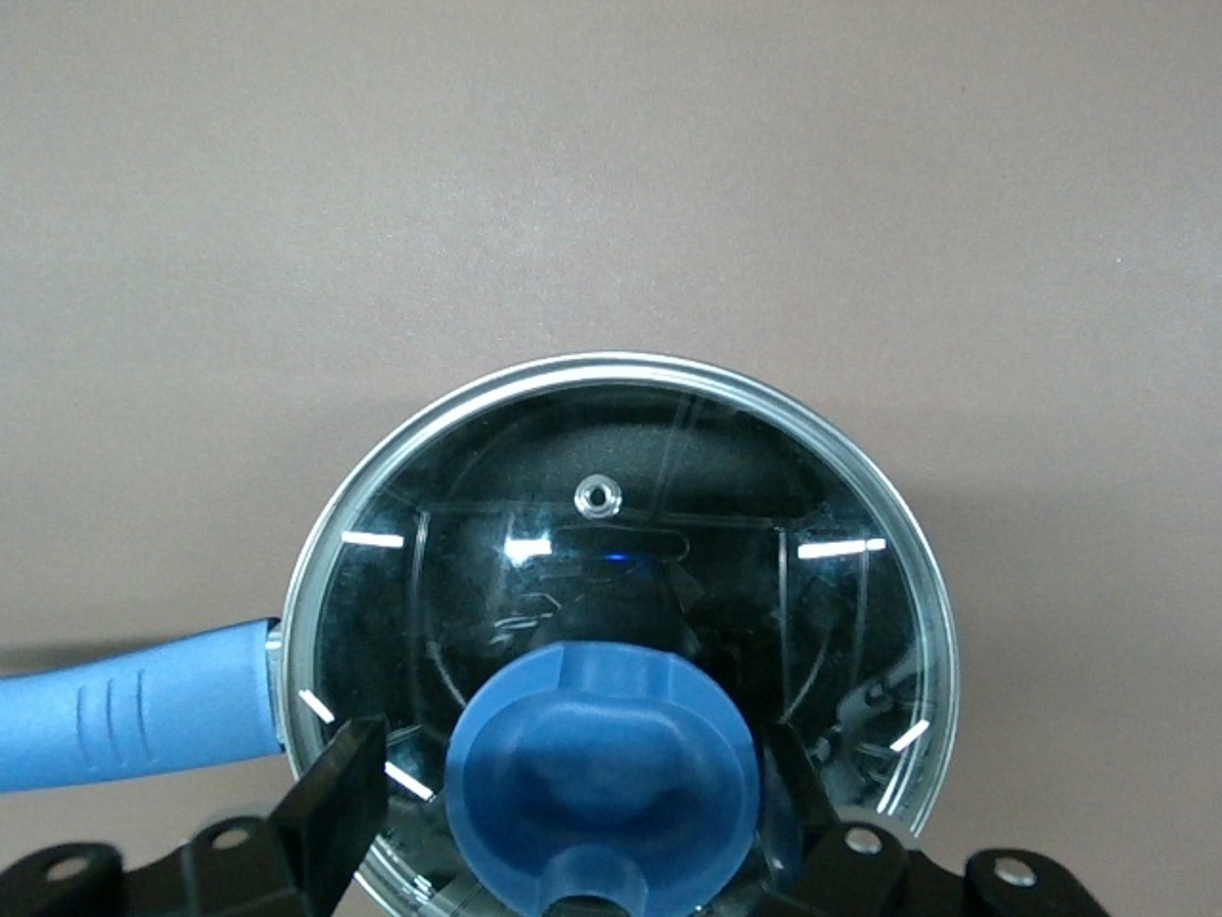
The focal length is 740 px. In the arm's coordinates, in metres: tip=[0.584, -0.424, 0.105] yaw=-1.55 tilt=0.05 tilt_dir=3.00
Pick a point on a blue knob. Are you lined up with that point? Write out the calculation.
Blue knob: at (602, 774)
Going straight down, the gripper lands at: (570, 746)
Error right in the image ≈ 0.008 m
Error up in the image ≈ 0.008 m (measured parallel to the ground, though from here the point appears below the landing spot)
Image right, in the arm's axes = (cos(yaw), sin(yaw)) = (cos(-1.55), sin(-1.55)) = (0.021, -1.000)
Image up, in the arm's axes = (-sin(yaw), cos(yaw)) = (1.000, 0.021)
Move = error right · image right + error up · image up = 0.008 · (0.021, -1.000) + 0.008 · (1.000, 0.021) = (0.008, -0.008) m
New position = tip + move = (0.584, -0.424) + (0.008, -0.008) = (0.592, -0.432) m
Distance to move = √(0.008² + (-0.008)²) = 0.011 m
Lined up (within 0.02 m)? 0.011 < 0.02, so yes
